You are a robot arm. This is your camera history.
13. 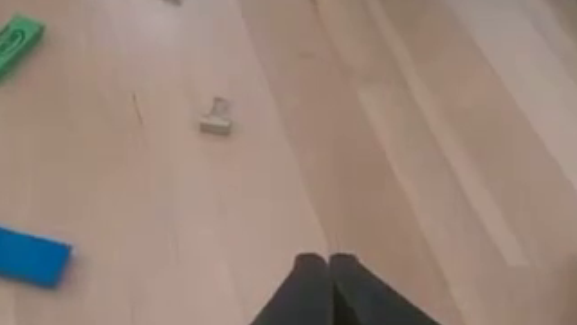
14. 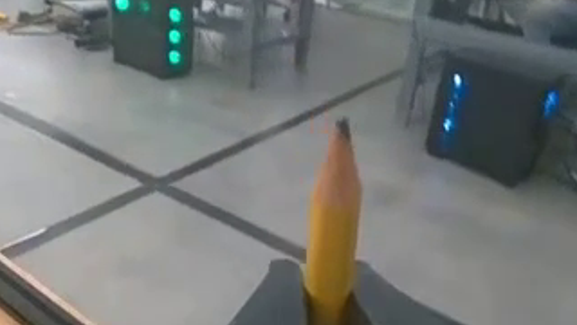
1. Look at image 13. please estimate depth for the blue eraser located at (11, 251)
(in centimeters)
25
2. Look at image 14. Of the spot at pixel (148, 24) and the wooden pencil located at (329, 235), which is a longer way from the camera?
spot at pixel (148, 24)
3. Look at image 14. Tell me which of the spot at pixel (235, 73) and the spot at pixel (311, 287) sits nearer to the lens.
spot at pixel (311, 287)
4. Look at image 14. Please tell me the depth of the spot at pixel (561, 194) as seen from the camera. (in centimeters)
259
